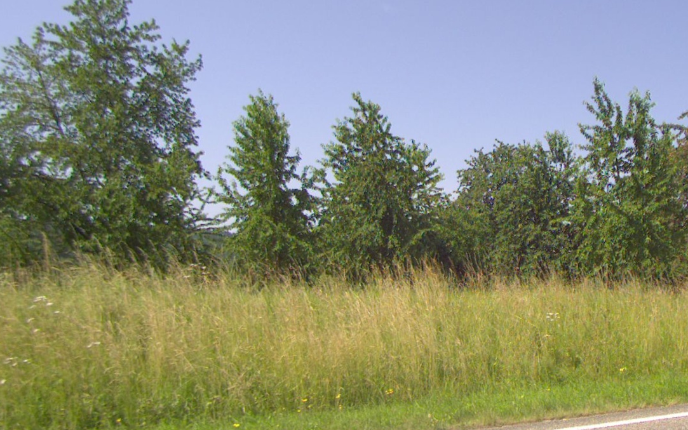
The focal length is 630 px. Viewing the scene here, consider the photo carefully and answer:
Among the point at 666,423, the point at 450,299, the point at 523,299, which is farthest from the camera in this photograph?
the point at 523,299

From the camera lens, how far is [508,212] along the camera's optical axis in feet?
111

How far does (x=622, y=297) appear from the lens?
486 inches

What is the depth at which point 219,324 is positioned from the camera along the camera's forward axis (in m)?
9.19

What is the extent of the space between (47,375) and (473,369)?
5391 millimetres

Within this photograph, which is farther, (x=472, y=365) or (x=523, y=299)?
(x=523, y=299)

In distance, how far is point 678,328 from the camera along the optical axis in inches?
441

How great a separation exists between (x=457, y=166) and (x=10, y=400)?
39799 millimetres

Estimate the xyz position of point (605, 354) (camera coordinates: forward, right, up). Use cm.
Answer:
(1017, 452, -230)

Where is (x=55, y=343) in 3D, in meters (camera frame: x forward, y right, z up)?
(7.28, -3.09, -1.37)

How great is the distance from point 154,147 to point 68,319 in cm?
2463

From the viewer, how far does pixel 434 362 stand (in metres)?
8.83

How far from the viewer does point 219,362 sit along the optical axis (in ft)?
25.9

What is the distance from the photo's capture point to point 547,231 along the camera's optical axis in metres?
32.9

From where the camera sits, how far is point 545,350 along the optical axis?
9981 mm

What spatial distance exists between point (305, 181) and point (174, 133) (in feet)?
23.4

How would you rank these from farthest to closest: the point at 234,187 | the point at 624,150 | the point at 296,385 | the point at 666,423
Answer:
the point at 234,187 > the point at 624,150 > the point at 296,385 > the point at 666,423

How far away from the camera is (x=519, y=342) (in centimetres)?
1015

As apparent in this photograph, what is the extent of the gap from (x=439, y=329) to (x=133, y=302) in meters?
4.37

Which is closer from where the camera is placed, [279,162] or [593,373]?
[593,373]

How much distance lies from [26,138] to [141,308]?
22.0 meters

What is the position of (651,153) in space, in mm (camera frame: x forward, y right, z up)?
(21737, 11174, 2233)

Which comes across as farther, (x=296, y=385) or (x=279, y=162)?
(x=279, y=162)
